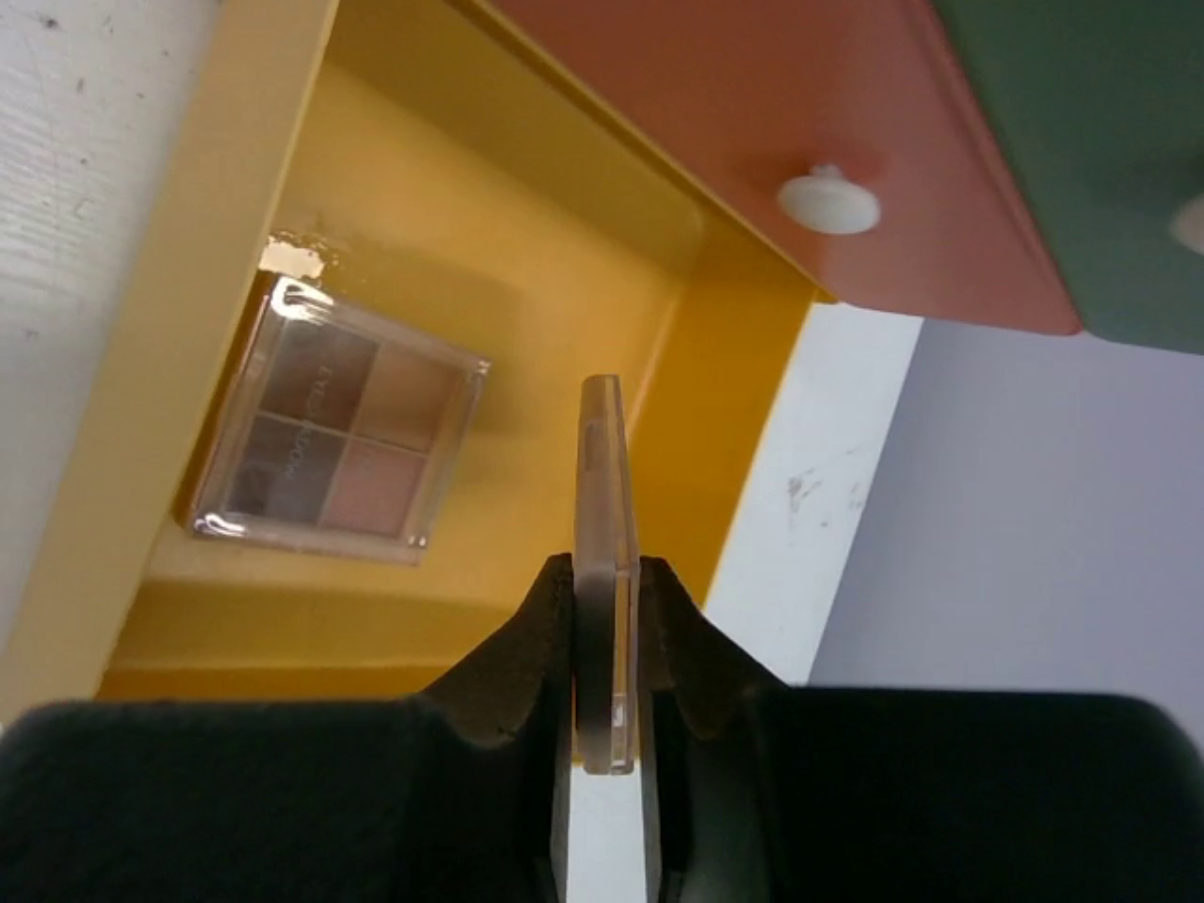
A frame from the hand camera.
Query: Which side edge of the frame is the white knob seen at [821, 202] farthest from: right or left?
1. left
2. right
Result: 1. left
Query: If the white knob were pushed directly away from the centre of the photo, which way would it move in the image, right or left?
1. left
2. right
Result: 2. right
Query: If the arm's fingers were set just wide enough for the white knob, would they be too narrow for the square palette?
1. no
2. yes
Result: 2. yes
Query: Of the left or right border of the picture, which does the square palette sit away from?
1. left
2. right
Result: 2. right
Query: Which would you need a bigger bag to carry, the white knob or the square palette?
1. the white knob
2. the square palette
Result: 2. the square palette
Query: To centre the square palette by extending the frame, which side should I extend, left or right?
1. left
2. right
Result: 1. left
